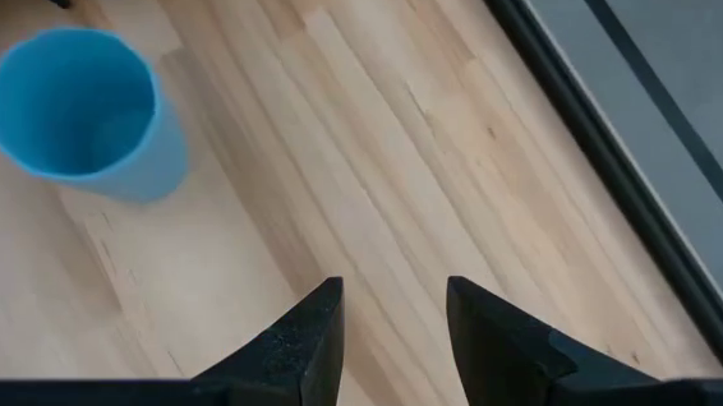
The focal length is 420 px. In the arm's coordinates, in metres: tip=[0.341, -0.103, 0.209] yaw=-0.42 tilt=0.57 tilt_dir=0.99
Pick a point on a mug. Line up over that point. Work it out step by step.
Mug: at (70, 104)
Spot straight below the gripper: (346, 302)
Gap right in the picture: about -0.188 m
Gap up in the picture: about 0.127 m
Picture right, in the arm's axes = (cos(yaw), sin(yaw)) = (cos(-0.42), sin(-0.42)) = (0.913, -0.408)
Picture up, in the arm's axes = (-sin(yaw), cos(yaw)) = (0.408, 0.913)
Move = gap right * picture right + gap up * picture up = -0.188 * (0.913, -0.408) + 0.127 * (0.408, 0.913) = (-0.120, 0.193) m
New position = tip + move = (0.341, -0.103) + (-0.120, 0.193) = (0.221, 0.090) m
Length of the move = sqrt((-0.120)^2 + 0.193^2) = 0.227 m
Lined up already (within 0.02 m)? 0.227 >= 0.02, so no
